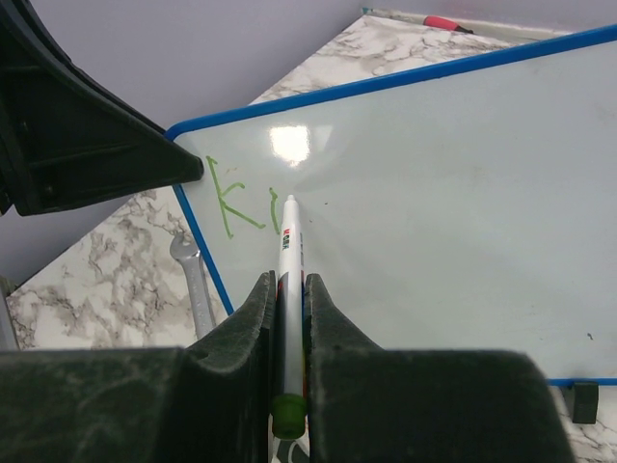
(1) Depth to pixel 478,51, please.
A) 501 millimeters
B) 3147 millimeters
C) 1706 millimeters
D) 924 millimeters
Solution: A
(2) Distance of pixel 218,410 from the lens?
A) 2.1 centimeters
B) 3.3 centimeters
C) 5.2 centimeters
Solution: C
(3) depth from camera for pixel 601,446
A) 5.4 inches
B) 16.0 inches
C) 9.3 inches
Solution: C
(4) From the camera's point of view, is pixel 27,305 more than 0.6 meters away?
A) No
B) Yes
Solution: A
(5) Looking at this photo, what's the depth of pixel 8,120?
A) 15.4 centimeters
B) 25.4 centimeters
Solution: A
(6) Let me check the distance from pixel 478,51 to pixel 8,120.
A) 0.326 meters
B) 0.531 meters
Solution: B
